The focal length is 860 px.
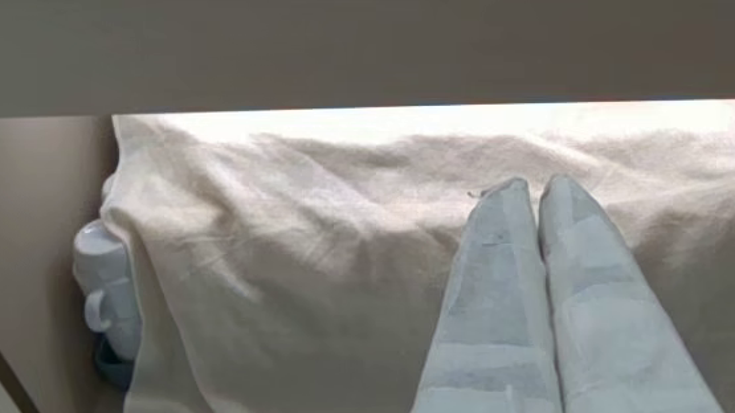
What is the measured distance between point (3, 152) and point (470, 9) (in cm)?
44.6

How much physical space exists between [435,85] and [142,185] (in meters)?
0.43

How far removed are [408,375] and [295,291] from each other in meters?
0.13

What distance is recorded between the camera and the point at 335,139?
812 mm

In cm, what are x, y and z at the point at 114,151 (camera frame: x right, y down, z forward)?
(-25.5, -5.5, 92.2)

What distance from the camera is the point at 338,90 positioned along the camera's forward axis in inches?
20.29

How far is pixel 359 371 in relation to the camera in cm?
81.0

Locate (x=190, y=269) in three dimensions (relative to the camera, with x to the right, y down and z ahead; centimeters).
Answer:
(-15.6, 5.8, 79.7)

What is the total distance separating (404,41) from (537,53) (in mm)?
74

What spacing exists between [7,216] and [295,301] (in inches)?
9.78

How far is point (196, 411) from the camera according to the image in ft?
2.73

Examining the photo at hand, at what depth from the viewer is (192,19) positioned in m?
0.50

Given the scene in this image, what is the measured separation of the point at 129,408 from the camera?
0.83m

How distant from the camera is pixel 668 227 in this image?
712 mm

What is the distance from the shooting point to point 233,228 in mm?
797

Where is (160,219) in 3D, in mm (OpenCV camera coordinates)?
(-183, 12, 806)

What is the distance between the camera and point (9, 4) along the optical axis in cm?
50.5

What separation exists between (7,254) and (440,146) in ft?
1.24
